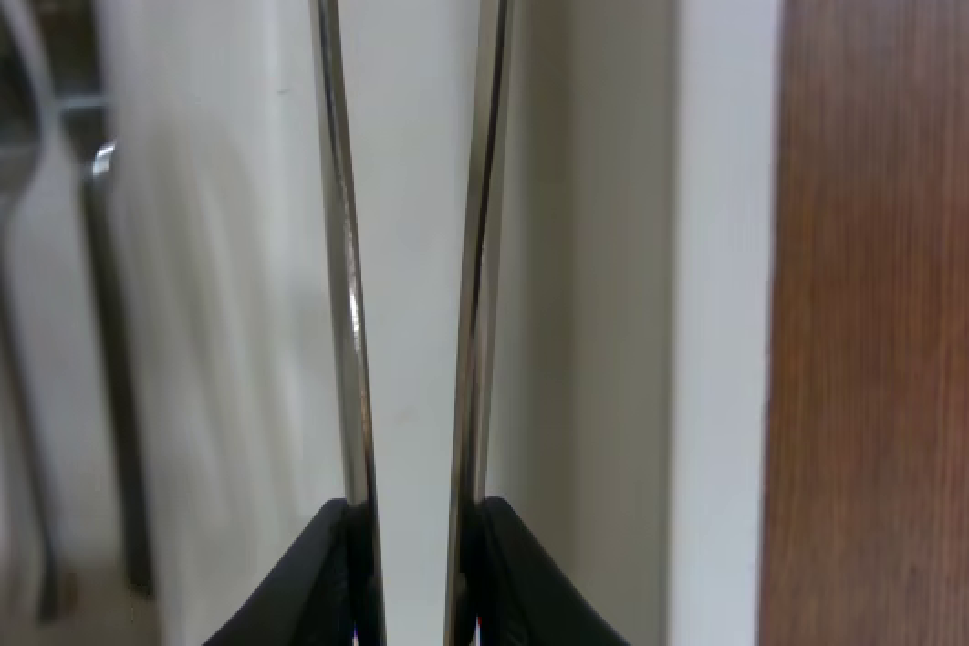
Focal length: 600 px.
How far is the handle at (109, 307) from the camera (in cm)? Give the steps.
Real span ≈ 12.5 cm
Edges: (96, 151), (134, 589)
Span in the image = √((134 - 96)² + (589 - 151)²) = 440 px
Depth = focal length · real span / span in the image = 600 · 12.5 / 440 = 17.0 cm
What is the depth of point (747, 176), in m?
0.094
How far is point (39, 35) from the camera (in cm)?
15.4
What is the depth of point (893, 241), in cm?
14.3
